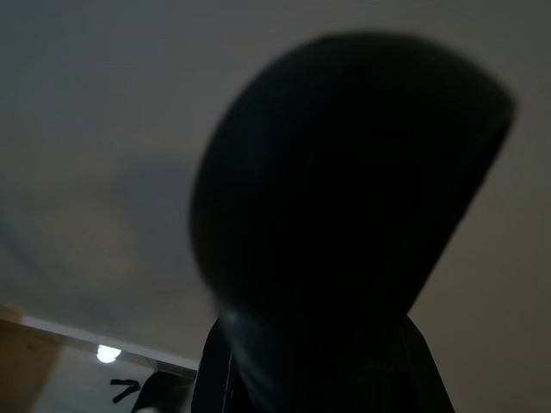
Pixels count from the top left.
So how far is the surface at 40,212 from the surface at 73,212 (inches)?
1.8 in
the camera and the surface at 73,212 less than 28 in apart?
Yes
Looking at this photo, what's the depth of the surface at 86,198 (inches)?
12.2 in
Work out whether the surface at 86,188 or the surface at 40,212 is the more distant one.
The surface at 40,212
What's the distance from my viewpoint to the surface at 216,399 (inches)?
2.7 in
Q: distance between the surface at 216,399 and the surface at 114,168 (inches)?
9.5 in
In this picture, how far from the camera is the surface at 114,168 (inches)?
10.7 in
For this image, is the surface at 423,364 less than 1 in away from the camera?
No
